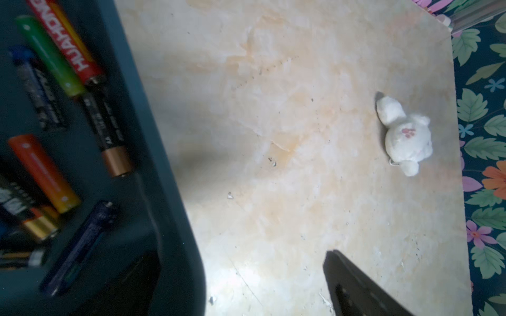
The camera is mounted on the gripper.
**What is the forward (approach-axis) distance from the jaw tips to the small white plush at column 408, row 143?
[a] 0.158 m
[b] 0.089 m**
a

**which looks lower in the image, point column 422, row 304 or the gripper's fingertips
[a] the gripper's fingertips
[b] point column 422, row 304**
b

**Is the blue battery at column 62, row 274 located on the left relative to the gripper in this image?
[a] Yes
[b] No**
a

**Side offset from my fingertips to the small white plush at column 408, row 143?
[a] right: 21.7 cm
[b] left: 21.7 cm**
a

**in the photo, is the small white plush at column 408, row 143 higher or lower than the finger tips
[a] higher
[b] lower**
a

